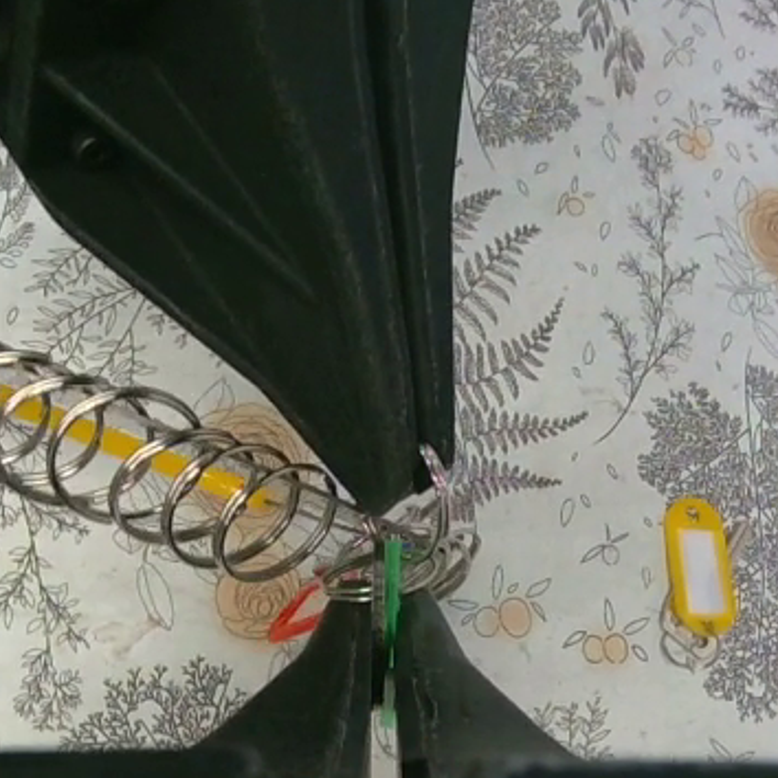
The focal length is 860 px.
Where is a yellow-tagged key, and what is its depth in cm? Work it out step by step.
Pixel: (699, 557)
Opposite edges: (692, 500), (706, 634)
Apparent size = √((706 - 692)² + (634 - 500)²) = 135 px
Real size ≈ 4.7 cm
Distance = focal length · real size / apparent size = 860 · 4.7 / 135 = 29.9 cm
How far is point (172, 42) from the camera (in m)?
0.117
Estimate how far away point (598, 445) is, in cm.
29.9
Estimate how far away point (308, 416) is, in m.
0.136
